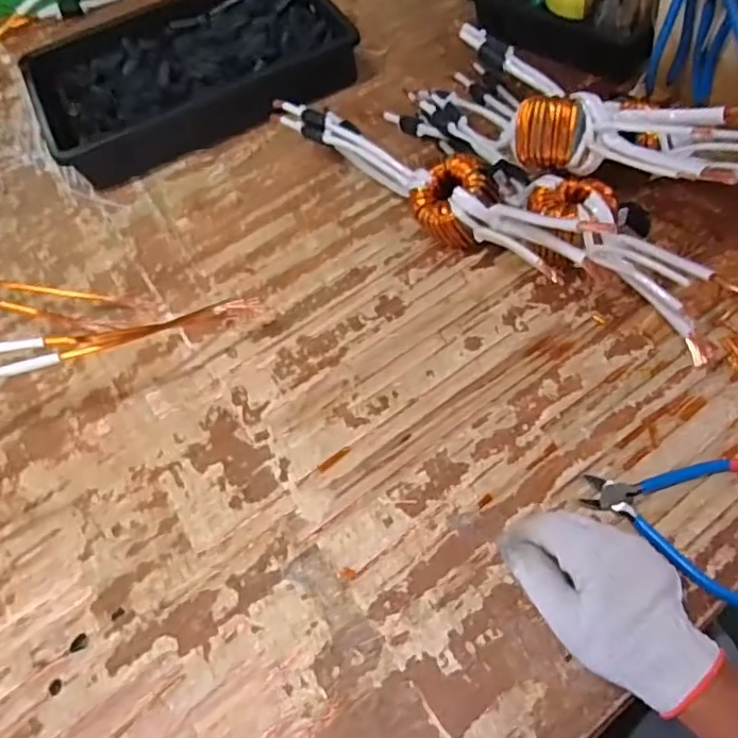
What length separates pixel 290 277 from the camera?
2.202ft

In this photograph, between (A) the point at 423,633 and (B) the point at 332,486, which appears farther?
(B) the point at 332,486

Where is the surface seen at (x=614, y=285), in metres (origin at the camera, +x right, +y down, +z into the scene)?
(0.237, -0.081, 0.570)

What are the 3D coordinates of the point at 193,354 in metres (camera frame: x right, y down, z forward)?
(-0.163, -0.014, 0.644)

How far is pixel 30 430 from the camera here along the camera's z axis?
0.64 meters

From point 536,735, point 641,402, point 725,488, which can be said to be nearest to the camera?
point 536,735

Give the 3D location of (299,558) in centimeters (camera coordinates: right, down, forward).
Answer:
(-5.0, 14.8, 50.6)

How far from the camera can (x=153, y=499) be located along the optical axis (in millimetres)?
569

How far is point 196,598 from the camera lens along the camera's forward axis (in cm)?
51.1

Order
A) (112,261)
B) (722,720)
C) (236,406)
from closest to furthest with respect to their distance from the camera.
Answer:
(722,720), (236,406), (112,261)

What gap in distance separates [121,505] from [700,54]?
69.7cm

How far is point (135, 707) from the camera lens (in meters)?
0.48

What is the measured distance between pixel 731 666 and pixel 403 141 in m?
0.63

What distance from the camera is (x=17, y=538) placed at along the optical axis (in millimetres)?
586

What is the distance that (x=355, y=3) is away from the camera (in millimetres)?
931

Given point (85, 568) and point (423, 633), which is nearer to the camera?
point (423, 633)

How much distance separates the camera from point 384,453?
0.54 metres

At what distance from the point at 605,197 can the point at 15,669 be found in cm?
61.7

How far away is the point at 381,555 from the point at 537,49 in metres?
0.67

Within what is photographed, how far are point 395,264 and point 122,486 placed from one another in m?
0.32

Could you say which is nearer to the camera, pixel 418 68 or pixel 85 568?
pixel 85 568

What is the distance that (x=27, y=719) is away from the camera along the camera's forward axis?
49.9 cm

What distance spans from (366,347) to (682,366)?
11.39 inches
